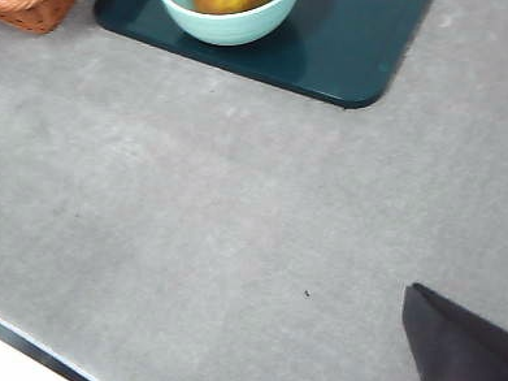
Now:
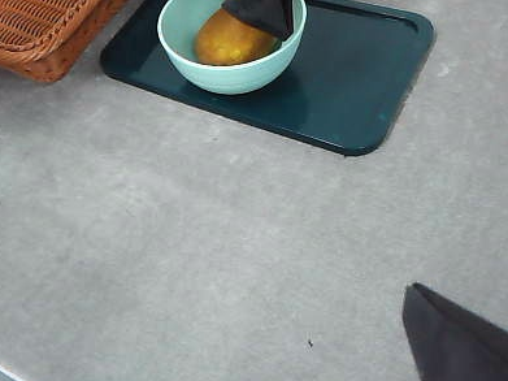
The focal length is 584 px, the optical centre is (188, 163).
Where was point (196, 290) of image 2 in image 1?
[193, 242]
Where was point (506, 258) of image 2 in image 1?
[504, 209]
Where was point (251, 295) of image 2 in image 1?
[248, 247]
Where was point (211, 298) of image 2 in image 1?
[208, 250]
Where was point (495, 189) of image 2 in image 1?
[495, 141]
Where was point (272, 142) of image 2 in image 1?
[270, 94]
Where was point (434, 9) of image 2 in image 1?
out of view
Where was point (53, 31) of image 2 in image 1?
out of view
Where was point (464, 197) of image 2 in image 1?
[464, 149]
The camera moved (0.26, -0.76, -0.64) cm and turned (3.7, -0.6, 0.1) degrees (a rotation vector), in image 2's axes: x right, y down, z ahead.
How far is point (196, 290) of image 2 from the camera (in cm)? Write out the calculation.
Same point in image 1: (193, 242)
Lens distortion: small
Without the rotation = (193, 242) rotated by (-3.7, 0.6, -0.1) degrees = (199, 281)
Shift in y = 281 − 290 = -9 px, too small to triangulate
Depth by eye ≈ 39.8 cm
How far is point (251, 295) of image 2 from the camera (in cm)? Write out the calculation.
Same point in image 1: (248, 247)
Lens distortion: small
Without the rotation = (248, 247) rotated by (-3.7, 0.6, -0.1) degrees = (255, 286)
Shift in y = 286 − 295 = -9 px, too small to triangulate
Depth by eye ≈ 39.0 cm
